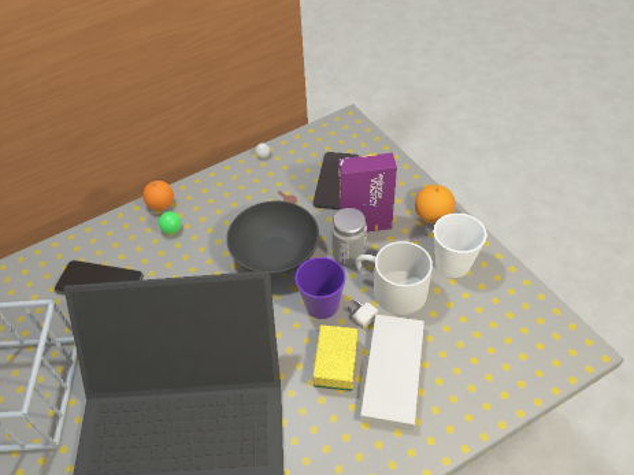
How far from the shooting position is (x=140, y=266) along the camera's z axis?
111.8cm

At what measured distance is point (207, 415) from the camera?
915 millimetres

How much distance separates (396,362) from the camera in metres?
0.95

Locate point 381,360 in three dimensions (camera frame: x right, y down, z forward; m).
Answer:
(0.099, 0.191, 0.953)

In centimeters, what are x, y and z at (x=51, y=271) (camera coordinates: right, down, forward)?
(-49.7, 6.4, 111.8)

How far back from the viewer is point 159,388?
0.94m

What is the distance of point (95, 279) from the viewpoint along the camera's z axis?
1092mm

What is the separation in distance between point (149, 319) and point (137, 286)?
0.05m

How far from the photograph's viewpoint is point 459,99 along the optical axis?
2701mm

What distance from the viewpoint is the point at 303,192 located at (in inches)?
48.00

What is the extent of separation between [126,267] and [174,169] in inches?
19.24

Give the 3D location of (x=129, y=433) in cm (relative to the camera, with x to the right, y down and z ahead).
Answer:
(-28.3, 29.5, 90.2)

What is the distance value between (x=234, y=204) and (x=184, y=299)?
0.35m

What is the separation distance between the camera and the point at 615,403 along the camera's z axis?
180.6cm

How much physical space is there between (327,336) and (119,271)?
0.41m

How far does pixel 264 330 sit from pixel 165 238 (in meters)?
0.35

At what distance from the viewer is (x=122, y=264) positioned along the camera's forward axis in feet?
3.68
